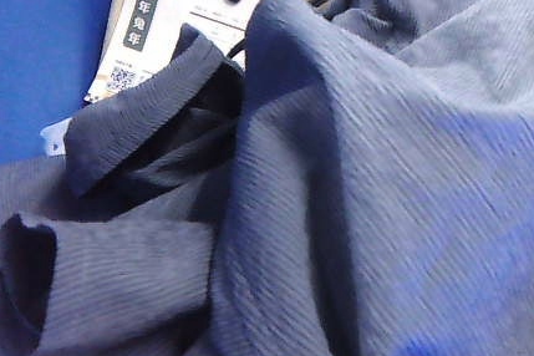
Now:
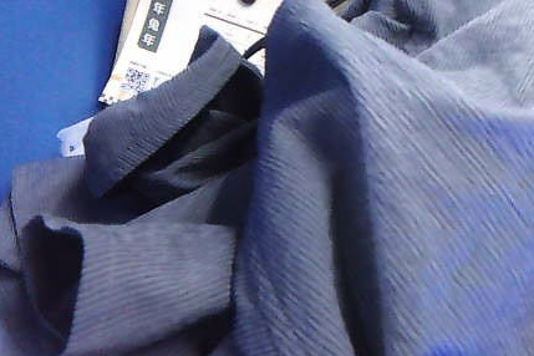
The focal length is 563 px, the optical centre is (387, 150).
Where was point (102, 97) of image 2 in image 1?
[88, 96]
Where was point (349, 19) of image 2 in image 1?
[330, 16]
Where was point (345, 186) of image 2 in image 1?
[320, 181]
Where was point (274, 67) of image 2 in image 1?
[254, 65]
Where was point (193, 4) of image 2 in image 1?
[179, 3]
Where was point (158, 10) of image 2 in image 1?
[144, 9]
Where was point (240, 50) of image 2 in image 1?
[225, 48]
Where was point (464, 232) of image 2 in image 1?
[438, 226]
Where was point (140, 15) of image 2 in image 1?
[125, 14]
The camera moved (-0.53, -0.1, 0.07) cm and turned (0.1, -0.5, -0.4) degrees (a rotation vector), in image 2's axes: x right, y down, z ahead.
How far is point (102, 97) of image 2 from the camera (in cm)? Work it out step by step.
Same point in image 1: (88, 96)
Lens distortion: small
Corrected for the turn = (88, 96) rotated by (-0.1, 0.5, 0.4) degrees = (95, 95)
Shift in x = 95 - 102 = -7 px, too small to triangulate
Depth by eye ≈ 40.5 cm
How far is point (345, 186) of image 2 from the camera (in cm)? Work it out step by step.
Same point in image 1: (320, 181)
Lens distortion: small
Corrected for the turn = (320, 181) rotated by (-0.1, 0.5, 0.4) degrees = (325, 182)
Shift in x = 325 - 345 = -20 px
Pixels from centre = 325 - 387 = -62 px
Depth = (focal length · move right - pixels from centre · move ahead) / shift = (563 · (-0.53) - (-62) · 0.07) / (-20) = (-298.39 - (-4.34)) / (-20) = -294.05 / (-20) = 14.7 cm
